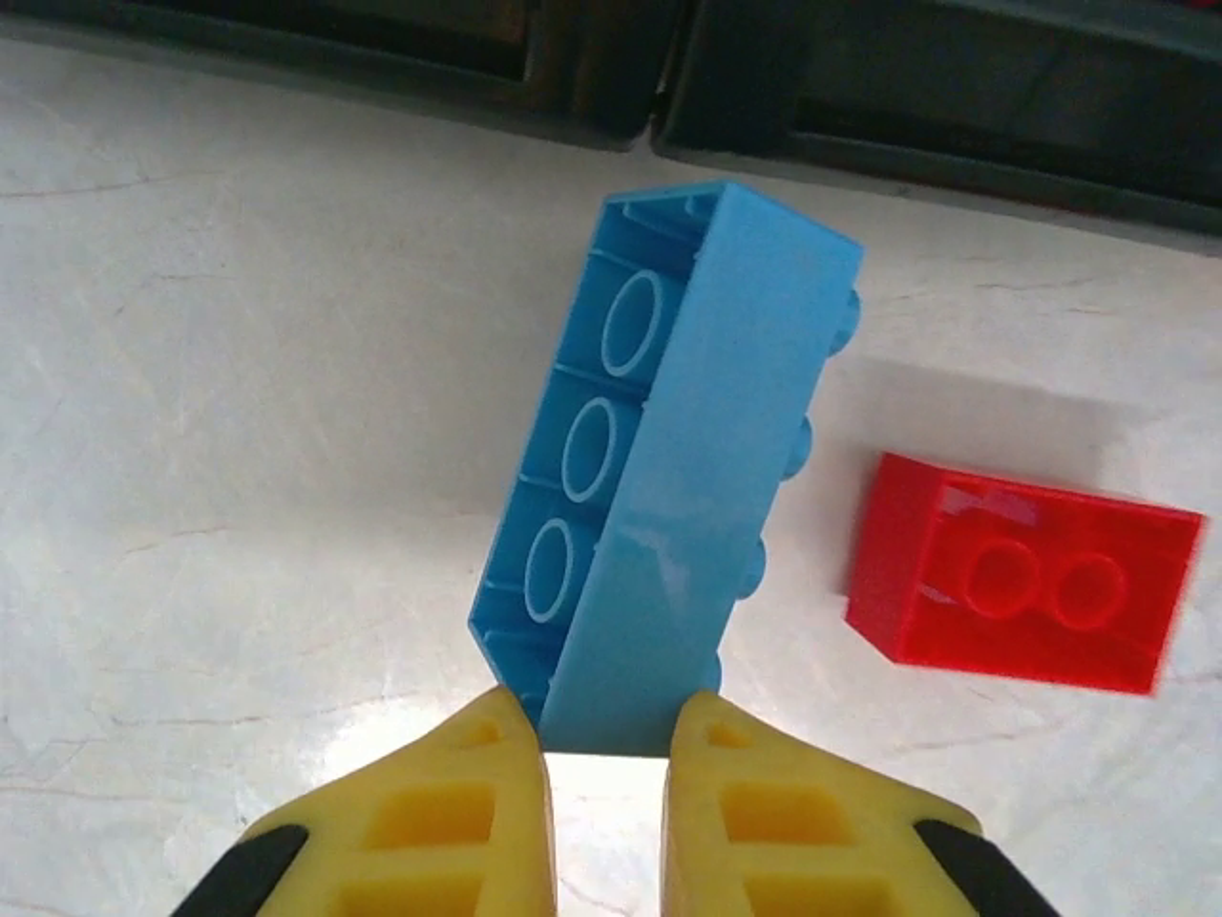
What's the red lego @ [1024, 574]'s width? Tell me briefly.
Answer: Around 3.2 cm, I'd say.
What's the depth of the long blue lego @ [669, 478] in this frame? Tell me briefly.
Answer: It's about 7.7 cm away.
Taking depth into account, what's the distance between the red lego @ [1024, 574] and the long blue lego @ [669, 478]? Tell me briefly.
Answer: 7.7 cm or so.
